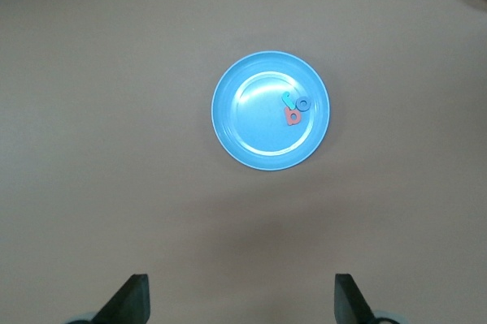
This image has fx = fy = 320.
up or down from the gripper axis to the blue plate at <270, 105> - Up
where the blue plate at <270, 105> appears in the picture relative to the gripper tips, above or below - Above
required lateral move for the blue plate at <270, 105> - Right
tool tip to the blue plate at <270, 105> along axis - 38.9 cm
